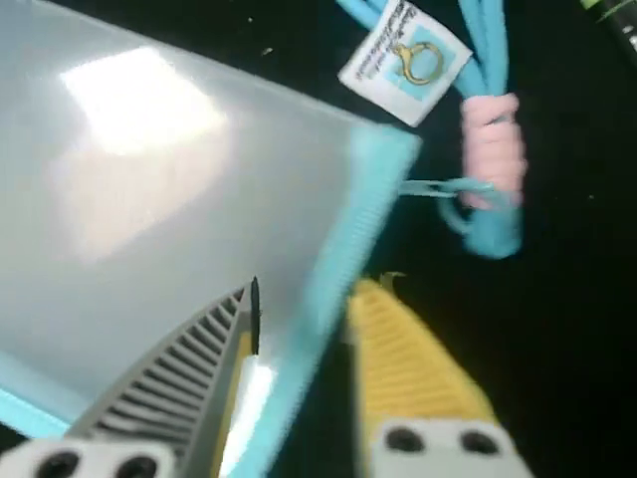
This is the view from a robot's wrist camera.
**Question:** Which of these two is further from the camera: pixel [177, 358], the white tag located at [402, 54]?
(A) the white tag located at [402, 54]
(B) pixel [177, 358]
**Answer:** A

